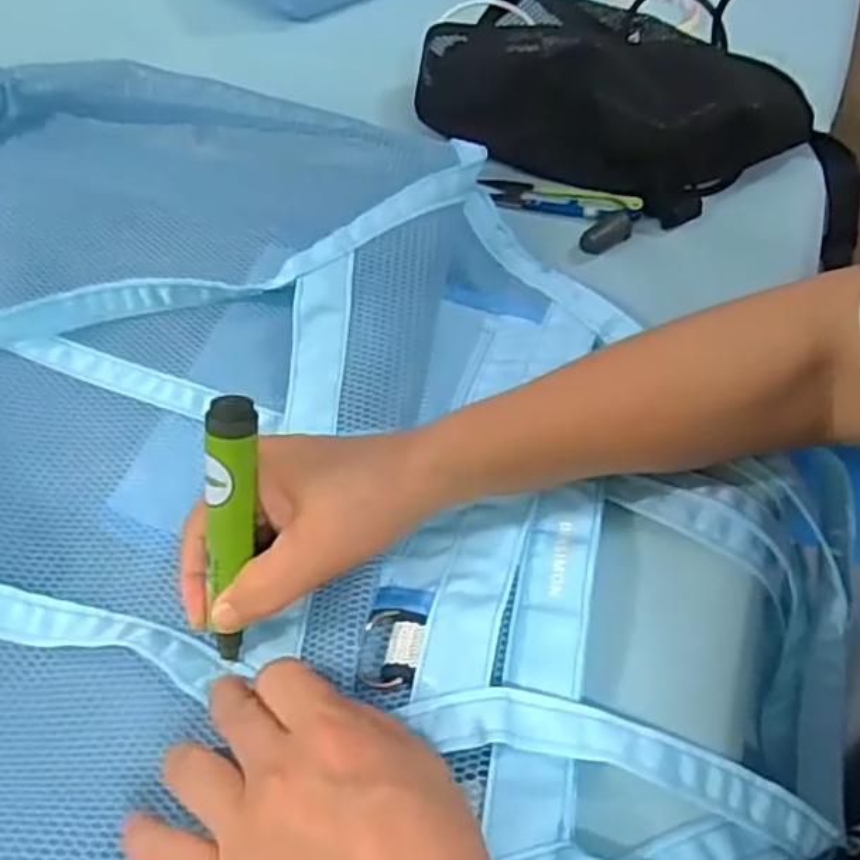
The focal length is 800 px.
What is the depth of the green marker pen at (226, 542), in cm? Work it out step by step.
Edge pixels: (231, 394), (230, 660)
True size across the line of sight ≈ 10.3 cm
Size in the image = √((231 - 230)² + (660 - 394)²) = 266 px
Depth = focal length · true size / size in the image = 800 · 10.3 / 266 = 31.0 cm
